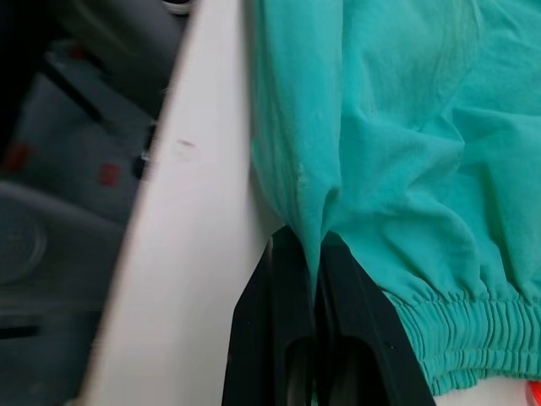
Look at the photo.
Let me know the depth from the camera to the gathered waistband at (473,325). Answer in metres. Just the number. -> 0.106
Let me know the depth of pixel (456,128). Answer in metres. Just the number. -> 0.129
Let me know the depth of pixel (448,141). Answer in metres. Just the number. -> 0.118
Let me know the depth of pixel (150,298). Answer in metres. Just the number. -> 0.116
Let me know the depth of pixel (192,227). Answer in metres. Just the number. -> 0.122
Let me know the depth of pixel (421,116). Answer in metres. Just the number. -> 0.125
